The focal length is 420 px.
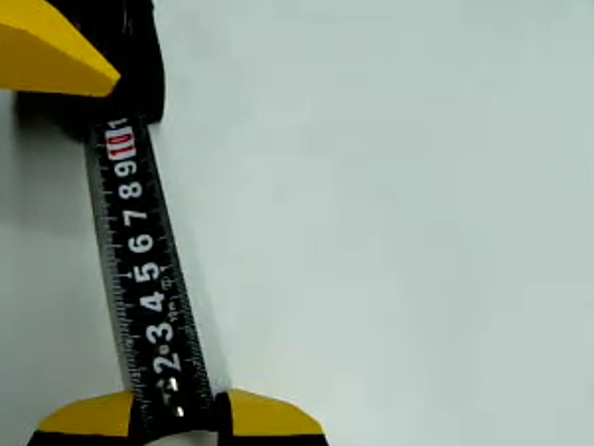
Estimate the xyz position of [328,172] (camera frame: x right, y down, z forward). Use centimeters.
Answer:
(1.3, -1.9, 16.2)

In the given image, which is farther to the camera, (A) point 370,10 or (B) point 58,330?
(A) point 370,10

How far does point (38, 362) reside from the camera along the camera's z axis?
0.389 feet

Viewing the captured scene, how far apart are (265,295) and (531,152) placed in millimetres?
151

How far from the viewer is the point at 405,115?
0.588 feet

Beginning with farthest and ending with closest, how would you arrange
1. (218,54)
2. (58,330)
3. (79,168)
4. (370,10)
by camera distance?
(370,10) > (218,54) > (79,168) > (58,330)

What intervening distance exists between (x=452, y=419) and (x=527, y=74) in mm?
185

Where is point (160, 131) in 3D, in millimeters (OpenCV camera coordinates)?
(-53, -36, 156)

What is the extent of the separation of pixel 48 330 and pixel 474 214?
172mm

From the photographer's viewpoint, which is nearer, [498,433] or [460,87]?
[498,433]

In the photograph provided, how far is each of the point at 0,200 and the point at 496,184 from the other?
0.212 metres

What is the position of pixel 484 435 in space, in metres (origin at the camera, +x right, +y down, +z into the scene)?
(0.080, 0.083, 0.140)

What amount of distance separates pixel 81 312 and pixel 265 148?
9.2 centimetres

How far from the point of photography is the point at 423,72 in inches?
7.51

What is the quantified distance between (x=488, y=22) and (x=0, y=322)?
0.292 meters

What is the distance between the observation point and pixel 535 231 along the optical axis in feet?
0.568

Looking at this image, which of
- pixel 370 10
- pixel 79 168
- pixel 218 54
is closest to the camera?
pixel 79 168

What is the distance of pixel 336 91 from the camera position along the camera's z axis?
17.7 cm

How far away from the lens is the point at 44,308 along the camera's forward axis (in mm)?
125

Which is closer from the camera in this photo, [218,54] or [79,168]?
[79,168]

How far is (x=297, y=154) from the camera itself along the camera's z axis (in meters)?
0.163

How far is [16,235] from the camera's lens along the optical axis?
0.131 metres

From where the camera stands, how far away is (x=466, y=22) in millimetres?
213
